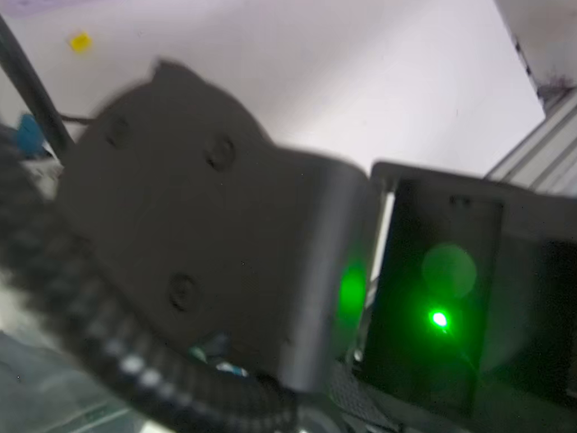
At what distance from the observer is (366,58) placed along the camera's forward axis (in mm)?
368

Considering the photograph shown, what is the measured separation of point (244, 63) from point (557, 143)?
1.302 ft

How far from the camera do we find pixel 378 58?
37.5 cm

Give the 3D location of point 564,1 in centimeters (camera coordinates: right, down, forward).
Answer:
(31.4, -23.7, 48.3)

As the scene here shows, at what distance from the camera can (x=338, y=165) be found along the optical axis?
8.0cm

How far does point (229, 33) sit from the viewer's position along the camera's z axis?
300mm

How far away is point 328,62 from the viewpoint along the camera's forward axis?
348 millimetres

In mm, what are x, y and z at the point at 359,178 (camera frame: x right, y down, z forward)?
(14, -8, 84)

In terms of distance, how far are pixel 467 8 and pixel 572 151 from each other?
213 millimetres

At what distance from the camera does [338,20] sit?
0.351 meters

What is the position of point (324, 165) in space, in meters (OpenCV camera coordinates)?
(0.007, -0.010, 0.079)

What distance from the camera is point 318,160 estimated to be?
7.9cm

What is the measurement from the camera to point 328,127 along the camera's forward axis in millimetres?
350

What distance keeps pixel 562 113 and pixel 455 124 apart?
0.561ft

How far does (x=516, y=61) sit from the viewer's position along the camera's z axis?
0.467 meters
